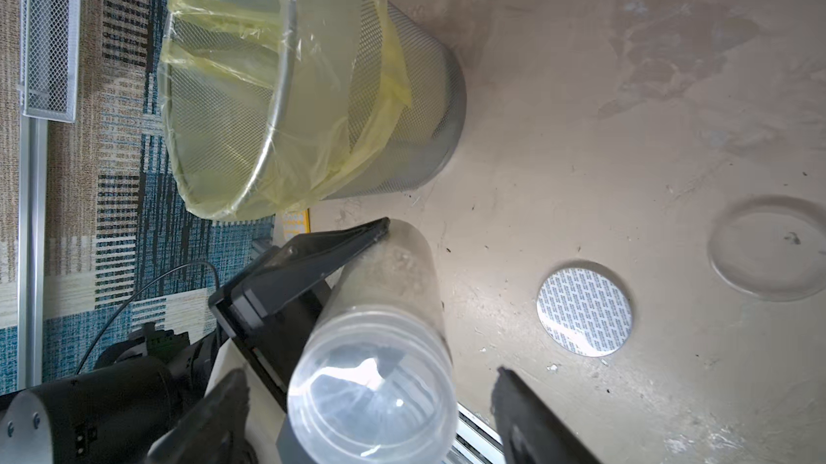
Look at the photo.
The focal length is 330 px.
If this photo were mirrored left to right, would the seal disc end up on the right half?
no
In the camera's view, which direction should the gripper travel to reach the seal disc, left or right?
right
